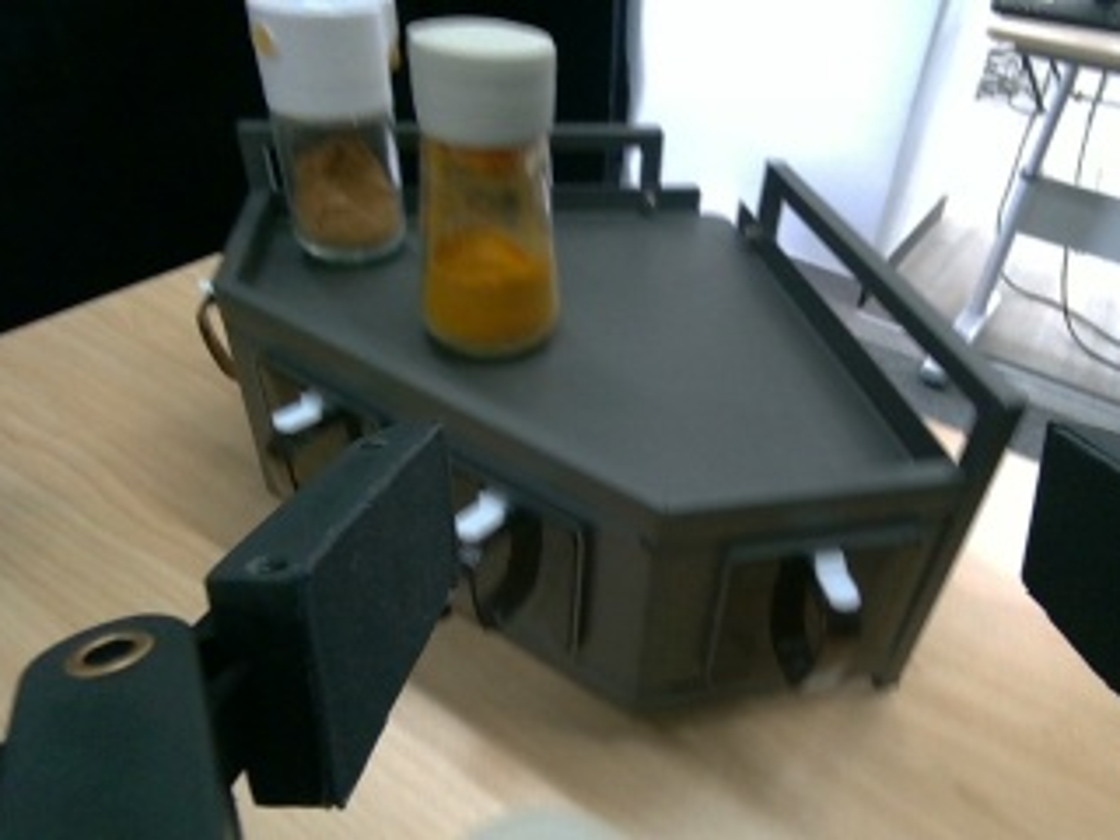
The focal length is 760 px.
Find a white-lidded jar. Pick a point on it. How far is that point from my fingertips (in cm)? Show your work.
Where the fingertips would meet: at (735, 465), depth ≈ 11.2 cm
White-lidded jar: at (323, 40), depth ≈ 35.0 cm
Forward = object depth − fingertip depth = 35.0 − 11.2 = 23.8 cm
Right of the fingertips ≈ -17.1 cm
Down from the fingertips ≈ -18.3 cm
Distance = √(forward² + right² + down²) = √(23.8² + (-17.1)² + (-18.3)²) = 34.6 cm
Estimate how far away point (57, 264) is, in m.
1.17
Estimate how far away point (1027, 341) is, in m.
2.03
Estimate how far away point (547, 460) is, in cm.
24.9
